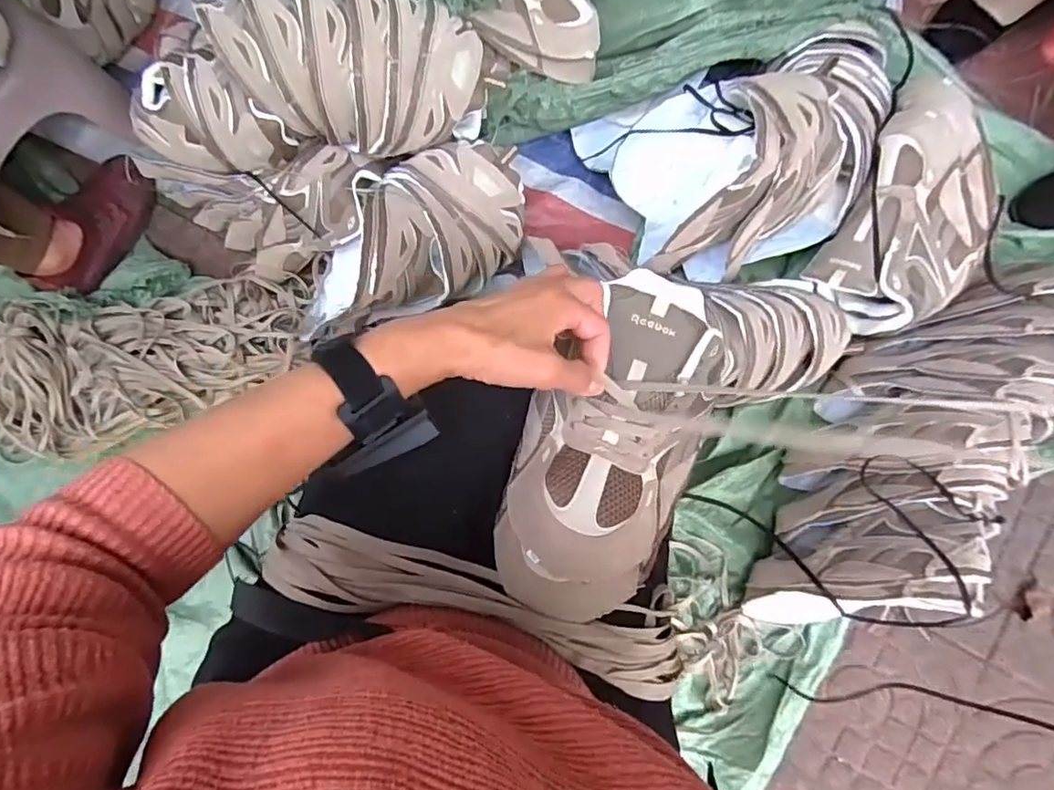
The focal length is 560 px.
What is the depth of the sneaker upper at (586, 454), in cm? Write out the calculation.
Opposite edges: (668, 279), (546, 614)
True size ≈ 26.3 cm
Size in pixels = √((668 − 546)² + (614 − 279)²) = 357 px
Distance from the camera = focal length × true size / size in pixels = 560 × 26.3 / 357 = 41.3 cm
